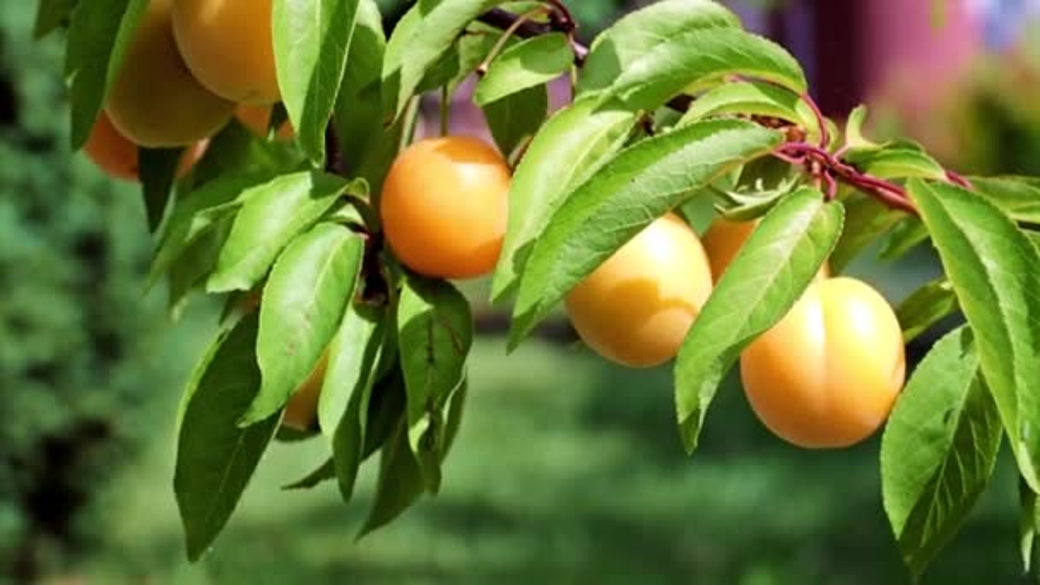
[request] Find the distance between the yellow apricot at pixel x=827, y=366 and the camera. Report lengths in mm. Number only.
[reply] 650
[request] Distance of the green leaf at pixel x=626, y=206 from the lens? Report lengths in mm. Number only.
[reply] 610
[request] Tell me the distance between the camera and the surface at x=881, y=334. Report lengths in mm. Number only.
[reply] 656
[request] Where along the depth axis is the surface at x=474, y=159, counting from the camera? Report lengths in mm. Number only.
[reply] 676
